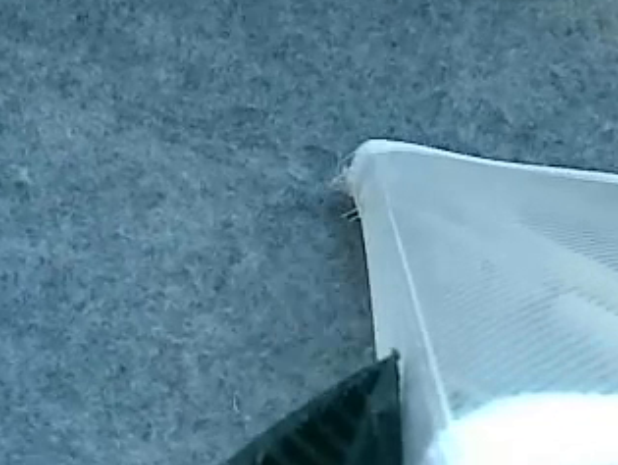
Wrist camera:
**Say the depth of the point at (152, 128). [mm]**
The camera is 311 millimetres from the point at (152, 128).

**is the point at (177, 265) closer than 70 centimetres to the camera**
yes

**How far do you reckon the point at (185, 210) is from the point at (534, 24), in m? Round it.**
Around 0.13 metres, point to point.

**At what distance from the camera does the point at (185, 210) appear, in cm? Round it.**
It's about 31 centimetres away.

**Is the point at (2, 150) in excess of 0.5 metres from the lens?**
no

